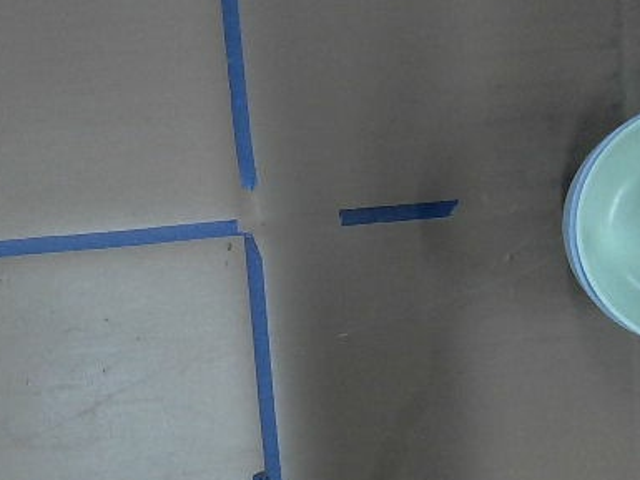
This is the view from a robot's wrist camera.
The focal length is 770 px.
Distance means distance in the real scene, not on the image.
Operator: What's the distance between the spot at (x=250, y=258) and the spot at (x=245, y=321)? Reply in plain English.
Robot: Taking depth into account, the spot at (x=250, y=258) and the spot at (x=245, y=321) are 1.6 inches apart.
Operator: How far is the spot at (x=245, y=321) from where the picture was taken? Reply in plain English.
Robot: In camera coordinates, the spot at (x=245, y=321) has a depth of 18.8 inches.
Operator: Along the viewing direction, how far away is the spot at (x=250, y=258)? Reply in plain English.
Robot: The camera's distance to the spot at (x=250, y=258) comes out to 18.7 inches.
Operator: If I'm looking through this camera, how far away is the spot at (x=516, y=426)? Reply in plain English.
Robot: The spot at (x=516, y=426) is at a depth of 19.4 inches.
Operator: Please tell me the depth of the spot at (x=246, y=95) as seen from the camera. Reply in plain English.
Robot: The camera is separated from the spot at (x=246, y=95) by 18.4 inches.
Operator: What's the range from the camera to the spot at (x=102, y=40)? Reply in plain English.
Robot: The camera sees the spot at (x=102, y=40) at a depth of 18.1 inches.
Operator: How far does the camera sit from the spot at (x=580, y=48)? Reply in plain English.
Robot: The spot at (x=580, y=48) appears at a camera distance of 18.8 inches.
